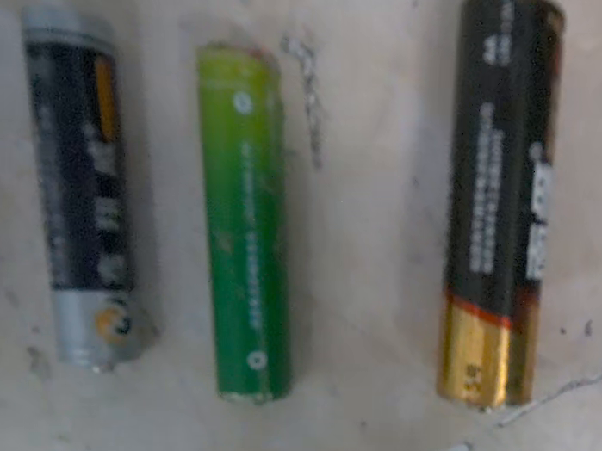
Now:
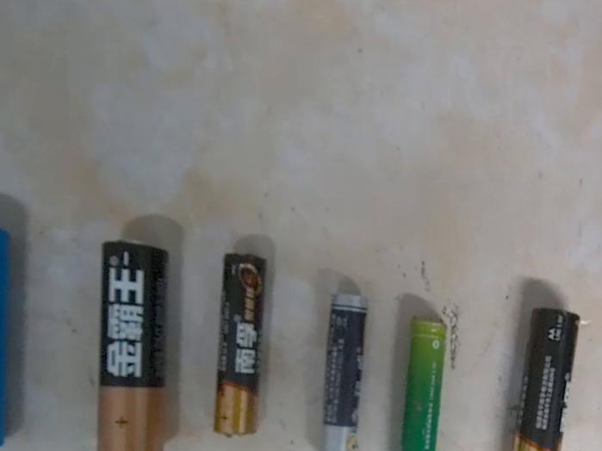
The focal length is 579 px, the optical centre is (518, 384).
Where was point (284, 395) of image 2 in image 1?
[5, 241]
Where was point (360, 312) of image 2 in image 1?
[87, 49]
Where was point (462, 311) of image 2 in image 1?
[324, 43]
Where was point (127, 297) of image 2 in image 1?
out of view
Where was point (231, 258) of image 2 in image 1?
out of view
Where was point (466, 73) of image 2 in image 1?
out of view
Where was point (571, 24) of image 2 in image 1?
out of view
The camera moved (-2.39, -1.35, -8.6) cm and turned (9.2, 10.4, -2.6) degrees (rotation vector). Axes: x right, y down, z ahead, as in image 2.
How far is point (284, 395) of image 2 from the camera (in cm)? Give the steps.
Same point in image 1: (5, 241)
Lens distortion: small, but non-square pixels can throw off triangulation
Depth ≈ 15.7 cm
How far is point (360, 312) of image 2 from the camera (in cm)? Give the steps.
Same point in image 1: (87, 49)
Lens distortion: small, but non-square pixels can throw off triangulation
Depth ≈ 15.2 cm
